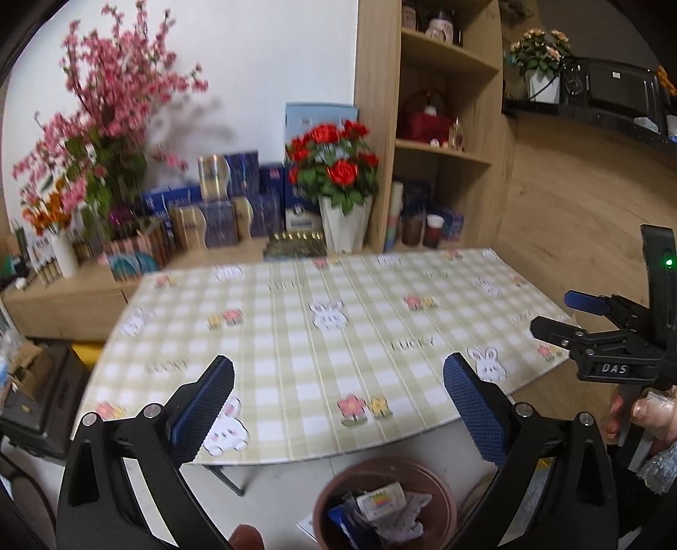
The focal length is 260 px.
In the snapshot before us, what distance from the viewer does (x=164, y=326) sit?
47.4cm

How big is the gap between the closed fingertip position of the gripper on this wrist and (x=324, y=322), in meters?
0.400

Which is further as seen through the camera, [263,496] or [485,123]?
[485,123]

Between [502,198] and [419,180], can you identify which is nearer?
[502,198]

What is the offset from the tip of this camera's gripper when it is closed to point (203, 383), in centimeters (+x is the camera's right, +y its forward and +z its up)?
(-5.1, -4.6, -0.5)

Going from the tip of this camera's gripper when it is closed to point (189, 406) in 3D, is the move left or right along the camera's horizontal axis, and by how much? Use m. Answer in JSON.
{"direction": "left", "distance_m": 0.050}

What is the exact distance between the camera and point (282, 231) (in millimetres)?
993

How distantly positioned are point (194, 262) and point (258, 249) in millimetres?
229

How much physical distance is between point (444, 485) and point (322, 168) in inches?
32.20

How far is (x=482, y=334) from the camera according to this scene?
19.85 inches

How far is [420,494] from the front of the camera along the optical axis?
39.3cm

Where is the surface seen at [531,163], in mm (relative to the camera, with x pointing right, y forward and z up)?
(715, 683, 431)

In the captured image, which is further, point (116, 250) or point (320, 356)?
point (116, 250)

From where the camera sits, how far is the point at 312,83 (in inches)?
31.91

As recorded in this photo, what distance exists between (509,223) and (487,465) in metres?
0.918

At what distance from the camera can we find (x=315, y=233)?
99.4 centimetres

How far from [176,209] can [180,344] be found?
56.8 centimetres

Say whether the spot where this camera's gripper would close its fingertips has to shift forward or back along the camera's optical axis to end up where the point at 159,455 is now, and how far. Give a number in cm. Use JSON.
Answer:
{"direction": "back", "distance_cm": 8.4}

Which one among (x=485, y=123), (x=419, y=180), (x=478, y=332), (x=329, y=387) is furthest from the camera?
(x=419, y=180)

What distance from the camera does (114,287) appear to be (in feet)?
2.122

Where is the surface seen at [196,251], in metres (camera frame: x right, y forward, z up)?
(-0.509, 0.848, 0.107)

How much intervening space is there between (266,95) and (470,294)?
3.298 ft

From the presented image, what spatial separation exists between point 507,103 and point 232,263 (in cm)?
111.0

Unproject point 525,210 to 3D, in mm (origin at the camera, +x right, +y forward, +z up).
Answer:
(712, 764, 266)

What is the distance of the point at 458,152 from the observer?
714 mm

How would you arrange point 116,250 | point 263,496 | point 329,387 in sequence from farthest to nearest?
point 116,250, point 263,496, point 329,387

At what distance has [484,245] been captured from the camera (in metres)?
0.931
